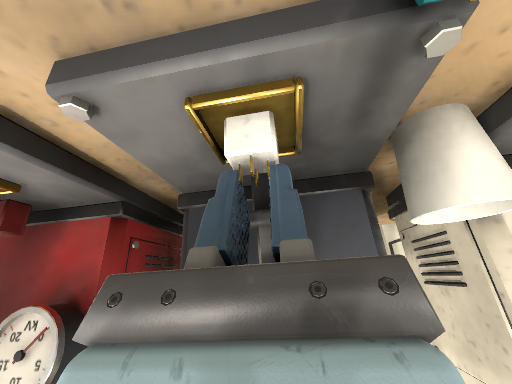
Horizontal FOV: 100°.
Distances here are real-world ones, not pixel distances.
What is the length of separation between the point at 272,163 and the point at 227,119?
35mm

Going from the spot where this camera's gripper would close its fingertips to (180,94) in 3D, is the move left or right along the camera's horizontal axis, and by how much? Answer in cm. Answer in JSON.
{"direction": "left", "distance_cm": 4.1}

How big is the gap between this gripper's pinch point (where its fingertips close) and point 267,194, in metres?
0.047

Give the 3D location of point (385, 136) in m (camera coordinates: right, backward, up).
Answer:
(0.096, -0.160, 0.041)

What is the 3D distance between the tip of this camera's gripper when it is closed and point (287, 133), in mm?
47

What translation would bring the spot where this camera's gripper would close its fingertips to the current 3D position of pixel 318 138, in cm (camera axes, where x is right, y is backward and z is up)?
(4.4, -2.6, 3.9)

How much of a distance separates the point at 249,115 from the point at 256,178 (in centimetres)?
3.5

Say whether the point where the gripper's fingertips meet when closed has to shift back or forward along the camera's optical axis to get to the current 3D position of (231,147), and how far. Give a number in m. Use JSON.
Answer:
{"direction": "back", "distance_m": 0.018}

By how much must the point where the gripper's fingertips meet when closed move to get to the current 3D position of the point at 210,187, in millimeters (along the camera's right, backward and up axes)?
(-50, -97, 5)

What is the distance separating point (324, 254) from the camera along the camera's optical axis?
19.3cm

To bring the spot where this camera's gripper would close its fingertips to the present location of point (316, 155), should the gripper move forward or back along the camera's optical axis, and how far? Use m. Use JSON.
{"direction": "forward", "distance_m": 0.048}

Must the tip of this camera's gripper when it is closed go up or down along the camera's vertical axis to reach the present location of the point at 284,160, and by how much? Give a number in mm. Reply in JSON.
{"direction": "up", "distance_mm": 27}

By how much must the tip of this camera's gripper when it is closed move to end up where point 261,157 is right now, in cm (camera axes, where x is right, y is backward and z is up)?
(0.1, 1.5, 1.9)

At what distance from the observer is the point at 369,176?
209 millimetres

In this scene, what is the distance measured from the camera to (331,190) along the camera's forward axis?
0.211 meters

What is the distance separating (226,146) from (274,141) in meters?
0.025

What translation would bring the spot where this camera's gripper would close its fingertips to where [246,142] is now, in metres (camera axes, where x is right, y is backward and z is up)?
(-0.007, 0.018, 0.026)

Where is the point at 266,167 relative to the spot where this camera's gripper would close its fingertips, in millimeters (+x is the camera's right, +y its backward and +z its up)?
(4, 4, 15)

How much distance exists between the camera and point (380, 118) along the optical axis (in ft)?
0.460

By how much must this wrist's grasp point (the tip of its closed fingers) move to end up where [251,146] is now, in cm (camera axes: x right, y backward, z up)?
(-0.4, 2.0, 2.4)
